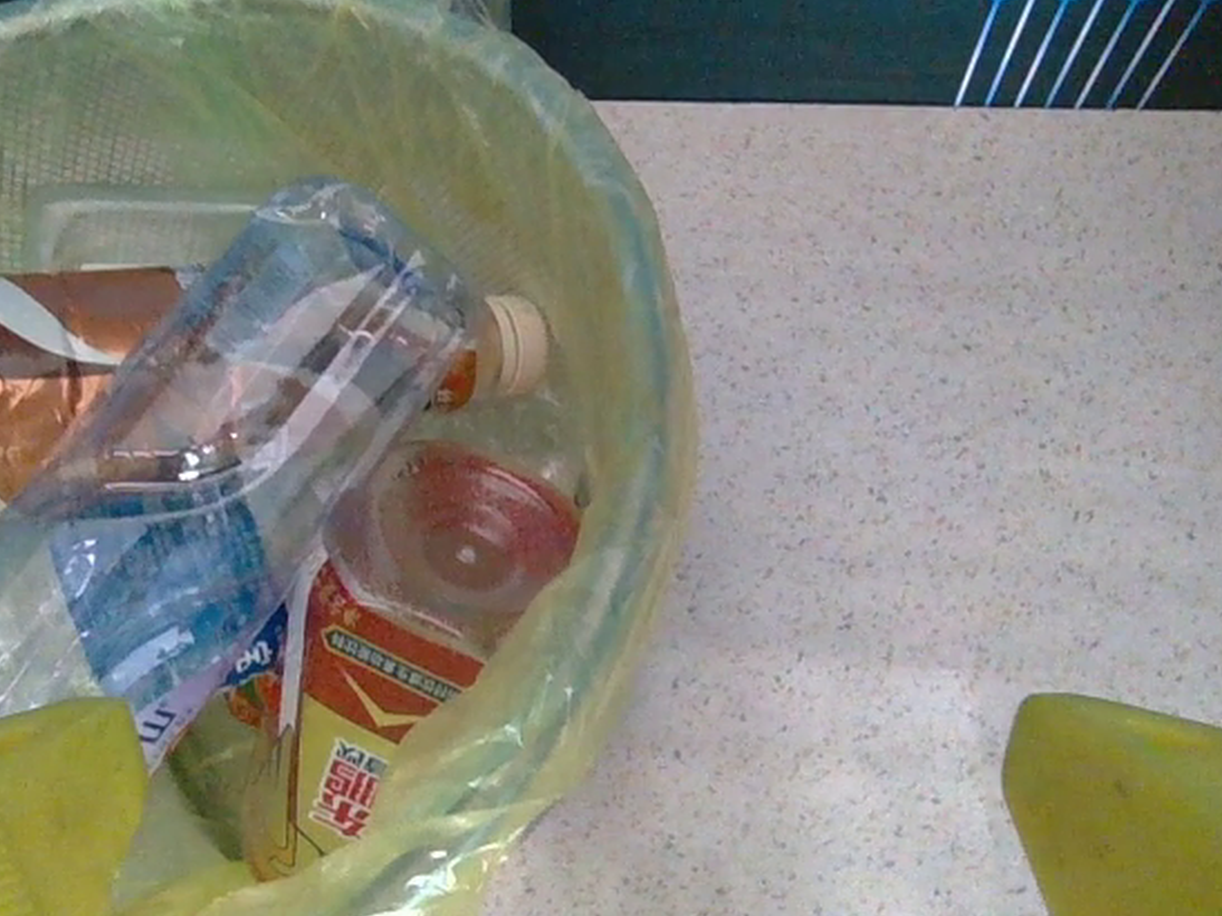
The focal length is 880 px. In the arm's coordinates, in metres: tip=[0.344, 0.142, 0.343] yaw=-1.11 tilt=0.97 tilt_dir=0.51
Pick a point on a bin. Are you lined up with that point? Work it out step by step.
Bin: at (644, 365)
Where the gripper would land if lowered straight down: (631, 865)
Gap right in the image ≈ 0.011 m
Gap up in the image ≈ 0.076 m
Image right, in the arm's axes = (cos(yaw), sin(yaw)) = (cos(-1.11), sin(-1.11)) = (0.445, -0.896)
Image up, in the arm's axes = (-sin(yaw), cos(yaw)) = (0.896, 0.445)
Move = gap right × image right + gap up × image up = 0.011 × (0.445, -0.896) + 0.076 × (0.896, 0.445) = (0.073, 0.024) m
New position = tip + move = (0.344, 0.142) + (0.073, 0.024) = (0.417, 0.166) m
Length of the move = √(0.073² + 0.024²) = 0.077 m
Lined up (within 0.02 m)? 0.077 ≥ 0.02, so no
